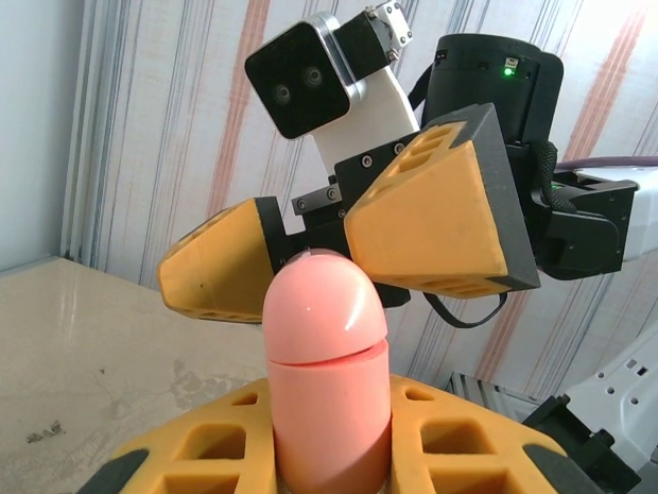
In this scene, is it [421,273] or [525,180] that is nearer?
[421,273]

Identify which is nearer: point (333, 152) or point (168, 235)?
point (333, 152)

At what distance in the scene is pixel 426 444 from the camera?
0.231ft

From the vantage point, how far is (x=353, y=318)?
2.53 inches

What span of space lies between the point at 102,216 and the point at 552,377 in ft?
2.759

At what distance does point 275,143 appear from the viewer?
0.680 metres

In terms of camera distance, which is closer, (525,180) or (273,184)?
(525,180)

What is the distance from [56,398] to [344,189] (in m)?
0.417

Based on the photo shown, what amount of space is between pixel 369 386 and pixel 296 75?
14.9 centimetres

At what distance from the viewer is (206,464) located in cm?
6.1

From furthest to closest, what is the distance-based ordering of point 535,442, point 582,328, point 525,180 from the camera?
point 582,328
point 525,180
point 535,442

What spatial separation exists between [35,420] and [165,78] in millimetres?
534

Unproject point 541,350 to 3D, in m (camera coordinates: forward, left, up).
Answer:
(0.679, -0.351, -0.170)

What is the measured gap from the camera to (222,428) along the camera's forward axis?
0.232 ft

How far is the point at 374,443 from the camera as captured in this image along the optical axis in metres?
0.069

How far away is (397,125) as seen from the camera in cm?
18.6

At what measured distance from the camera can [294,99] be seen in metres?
0.183

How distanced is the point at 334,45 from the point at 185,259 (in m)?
0.106

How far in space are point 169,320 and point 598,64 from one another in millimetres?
723

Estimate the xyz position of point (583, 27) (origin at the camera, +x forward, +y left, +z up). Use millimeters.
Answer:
(572, -355, 307)

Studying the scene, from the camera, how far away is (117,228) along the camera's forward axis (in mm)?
758

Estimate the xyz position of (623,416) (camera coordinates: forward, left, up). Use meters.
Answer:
(0.346, -0.248, -0.143)

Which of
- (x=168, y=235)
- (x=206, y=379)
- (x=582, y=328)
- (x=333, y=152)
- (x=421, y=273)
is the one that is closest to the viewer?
(x=421, y=273)
